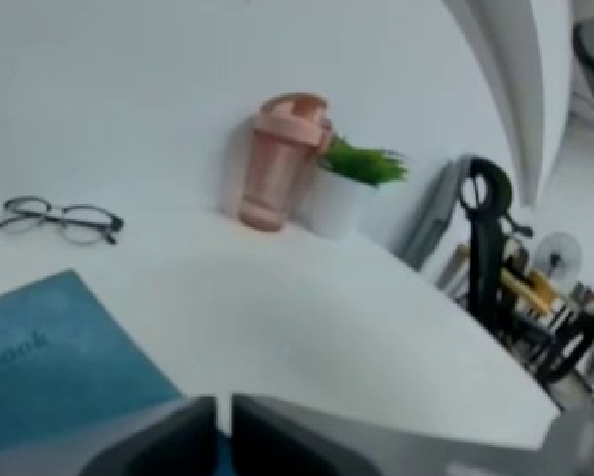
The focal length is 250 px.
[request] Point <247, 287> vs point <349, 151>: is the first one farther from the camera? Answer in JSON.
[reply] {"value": false}
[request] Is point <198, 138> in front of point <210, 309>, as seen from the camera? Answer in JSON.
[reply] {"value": false}
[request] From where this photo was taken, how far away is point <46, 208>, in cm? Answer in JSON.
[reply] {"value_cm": 16.4}
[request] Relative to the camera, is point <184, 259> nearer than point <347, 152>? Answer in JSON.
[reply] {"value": true}
